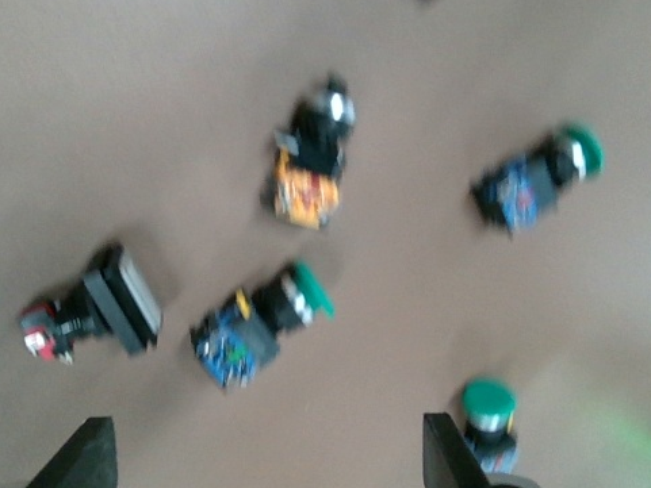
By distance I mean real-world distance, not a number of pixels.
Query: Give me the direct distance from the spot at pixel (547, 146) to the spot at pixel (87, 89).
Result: 27.6 cm.
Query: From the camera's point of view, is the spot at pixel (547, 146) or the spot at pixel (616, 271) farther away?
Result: The spot at pixel (616, 271).
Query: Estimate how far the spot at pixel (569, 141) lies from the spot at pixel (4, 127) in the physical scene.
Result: 32.1 cm.
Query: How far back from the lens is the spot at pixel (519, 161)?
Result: 33.7 cm.
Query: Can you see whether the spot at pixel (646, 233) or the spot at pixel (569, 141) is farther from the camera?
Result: The spot at pixel (646, 233).
